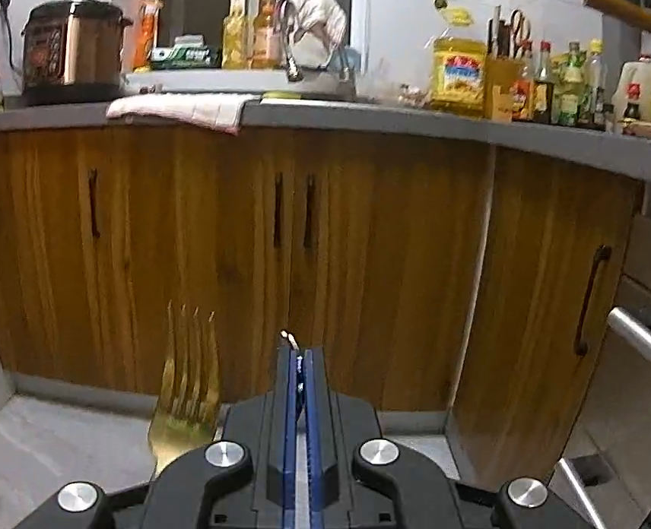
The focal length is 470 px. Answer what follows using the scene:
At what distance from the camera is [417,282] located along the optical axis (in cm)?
100.1

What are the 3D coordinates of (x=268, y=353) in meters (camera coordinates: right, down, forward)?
(-0.130, 0.204, 1.052)

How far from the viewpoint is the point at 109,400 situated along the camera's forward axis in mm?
1099

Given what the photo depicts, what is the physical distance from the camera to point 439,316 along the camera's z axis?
103.1 centimetres

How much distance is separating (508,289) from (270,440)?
0.82 meters

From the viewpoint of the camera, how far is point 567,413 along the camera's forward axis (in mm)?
574

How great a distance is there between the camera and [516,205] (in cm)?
80.3

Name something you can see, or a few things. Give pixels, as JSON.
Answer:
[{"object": "gold fork", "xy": [188, 389]}]

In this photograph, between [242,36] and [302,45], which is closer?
[302,45]

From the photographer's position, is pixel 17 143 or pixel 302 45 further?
pixel 302 45

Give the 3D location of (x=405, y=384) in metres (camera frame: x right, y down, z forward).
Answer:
(0.194, 0.287, 1.089)

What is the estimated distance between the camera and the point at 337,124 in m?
0.87

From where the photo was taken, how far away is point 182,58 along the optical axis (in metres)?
1.37

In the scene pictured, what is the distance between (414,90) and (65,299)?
1.10 m

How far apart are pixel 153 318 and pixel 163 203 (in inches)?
10.77

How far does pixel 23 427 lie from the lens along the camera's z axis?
3.249 feet

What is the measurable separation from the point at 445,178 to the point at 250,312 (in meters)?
0.50

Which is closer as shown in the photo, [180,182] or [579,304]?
[579,304]
